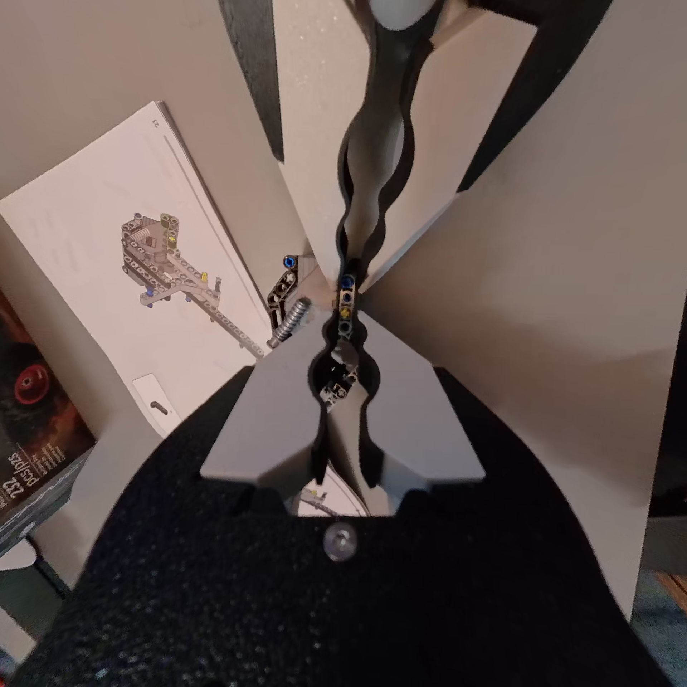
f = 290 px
Could you estimate how far pixel <461, 231> is from the camera? Tell me briefly. It's roughly 16.8 centimeters from the lens.
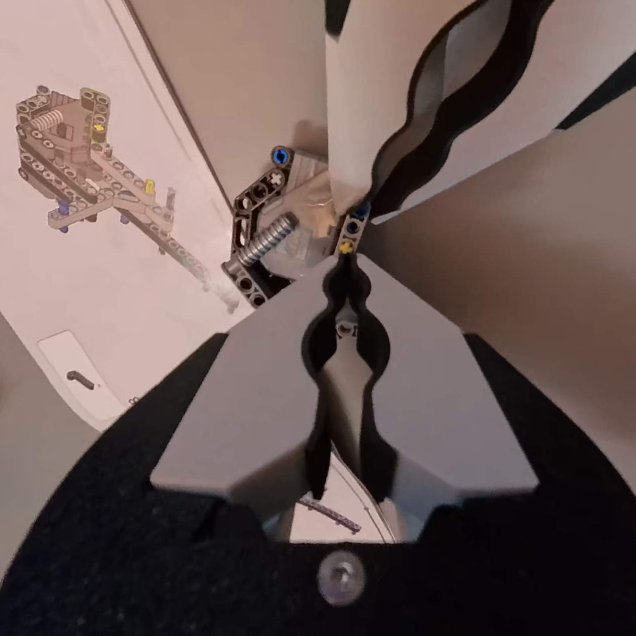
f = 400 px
Could you estimate how far pixel <97, 397> is from the camera? Tell me briefly. It's roughly 22.6 centimeters from the lens.
